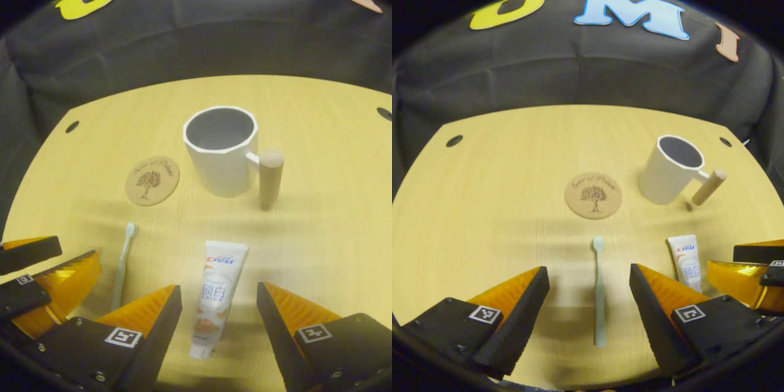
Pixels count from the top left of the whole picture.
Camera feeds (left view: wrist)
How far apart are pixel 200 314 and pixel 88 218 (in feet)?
0.831

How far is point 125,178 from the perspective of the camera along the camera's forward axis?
1.088 feet

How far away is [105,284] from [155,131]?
12.95 inches

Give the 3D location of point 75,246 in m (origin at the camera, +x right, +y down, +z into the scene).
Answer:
(-0.215, 0.097, 0.288)

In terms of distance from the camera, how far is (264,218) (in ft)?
0.801

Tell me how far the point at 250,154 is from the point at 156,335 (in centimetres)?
19.6

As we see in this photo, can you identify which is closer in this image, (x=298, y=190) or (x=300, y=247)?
(x=300, y=247)

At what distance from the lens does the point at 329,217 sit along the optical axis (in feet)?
0.720

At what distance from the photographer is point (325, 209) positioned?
0.226 metres

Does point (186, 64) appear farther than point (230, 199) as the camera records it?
Yes

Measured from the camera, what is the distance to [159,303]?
4.40 inches

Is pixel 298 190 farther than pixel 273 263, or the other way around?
pixel 298 190

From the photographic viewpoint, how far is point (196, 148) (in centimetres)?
19.6

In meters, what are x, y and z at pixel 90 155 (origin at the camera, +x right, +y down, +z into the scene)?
(-0.241, -0.102, 0.391)

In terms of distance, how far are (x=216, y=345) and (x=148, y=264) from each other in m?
0.154

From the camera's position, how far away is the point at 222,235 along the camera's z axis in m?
0.246

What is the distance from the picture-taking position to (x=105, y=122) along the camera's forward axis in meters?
0.447

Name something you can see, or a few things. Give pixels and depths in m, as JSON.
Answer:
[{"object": "white cup", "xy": [222, 150], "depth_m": 0.188}, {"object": "white toothpaste tube", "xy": [214, 296], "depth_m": 0.190}, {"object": "wooden handle", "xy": [270, 177], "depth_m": 0.174}, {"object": "round cork coaster", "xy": [152, 179], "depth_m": 0.312}, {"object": "toothbrush", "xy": [122, 263], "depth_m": 0.251}]
